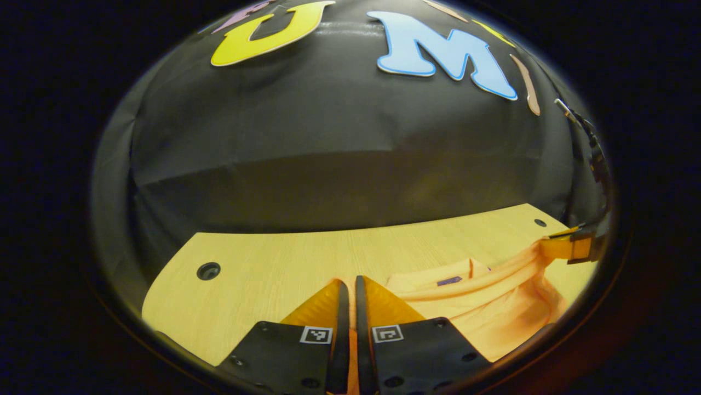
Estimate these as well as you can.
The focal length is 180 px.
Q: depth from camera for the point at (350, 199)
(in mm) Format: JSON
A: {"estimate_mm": 350}
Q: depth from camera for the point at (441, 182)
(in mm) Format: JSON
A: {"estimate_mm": 352}
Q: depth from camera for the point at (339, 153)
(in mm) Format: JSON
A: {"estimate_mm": 306}
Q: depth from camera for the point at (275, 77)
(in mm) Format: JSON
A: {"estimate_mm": 239}
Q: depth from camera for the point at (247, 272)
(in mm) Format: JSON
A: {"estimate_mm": 245}
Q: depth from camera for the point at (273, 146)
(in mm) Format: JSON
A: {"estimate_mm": 291}
